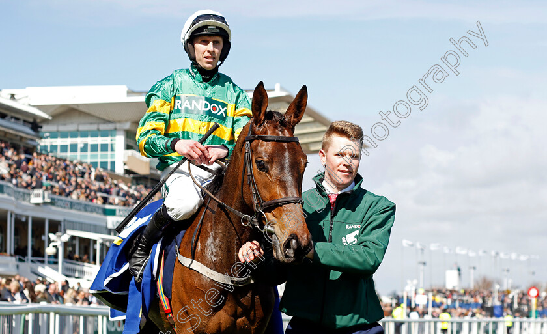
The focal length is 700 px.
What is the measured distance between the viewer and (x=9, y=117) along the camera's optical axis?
120 feet

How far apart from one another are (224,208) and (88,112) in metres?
47.0

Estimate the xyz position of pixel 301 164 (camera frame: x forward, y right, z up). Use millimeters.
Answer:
(3398, 138, 13)

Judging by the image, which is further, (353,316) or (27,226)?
(27,226)

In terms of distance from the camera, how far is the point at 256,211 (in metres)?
3.46

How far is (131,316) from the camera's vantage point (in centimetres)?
443

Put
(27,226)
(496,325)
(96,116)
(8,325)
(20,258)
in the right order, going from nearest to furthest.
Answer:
(8,325) < (496,325) < (20,258) < (27,226) < (96,116)

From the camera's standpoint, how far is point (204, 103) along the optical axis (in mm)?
4465

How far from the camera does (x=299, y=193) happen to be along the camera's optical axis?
332cm

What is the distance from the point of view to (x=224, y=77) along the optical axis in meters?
4.69

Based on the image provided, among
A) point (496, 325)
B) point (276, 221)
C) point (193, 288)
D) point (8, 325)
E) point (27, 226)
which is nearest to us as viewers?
point (276, 221)

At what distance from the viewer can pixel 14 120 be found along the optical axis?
37156 millimetres

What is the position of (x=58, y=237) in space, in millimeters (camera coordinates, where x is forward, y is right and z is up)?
(22812, -7037, -2321)

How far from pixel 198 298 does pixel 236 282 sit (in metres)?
0.25

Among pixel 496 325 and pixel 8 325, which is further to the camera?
pixel 496 325

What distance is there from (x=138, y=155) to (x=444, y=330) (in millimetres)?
39341

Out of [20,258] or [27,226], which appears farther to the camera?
[27,226]

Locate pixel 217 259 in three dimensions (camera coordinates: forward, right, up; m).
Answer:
(3.84, -0.31, -0.51)

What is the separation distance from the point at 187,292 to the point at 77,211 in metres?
26.7

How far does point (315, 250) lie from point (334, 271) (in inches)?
9.1

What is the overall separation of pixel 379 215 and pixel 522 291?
5814 centimetres

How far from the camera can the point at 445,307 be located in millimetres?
29391

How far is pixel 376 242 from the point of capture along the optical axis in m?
3.47
